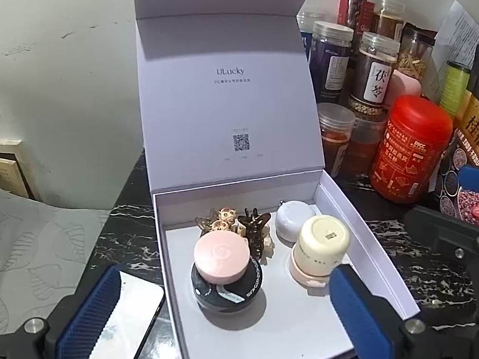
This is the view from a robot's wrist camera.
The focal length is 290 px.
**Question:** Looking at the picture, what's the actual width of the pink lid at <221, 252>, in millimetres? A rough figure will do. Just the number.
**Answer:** 49

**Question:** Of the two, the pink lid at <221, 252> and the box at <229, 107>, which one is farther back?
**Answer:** box

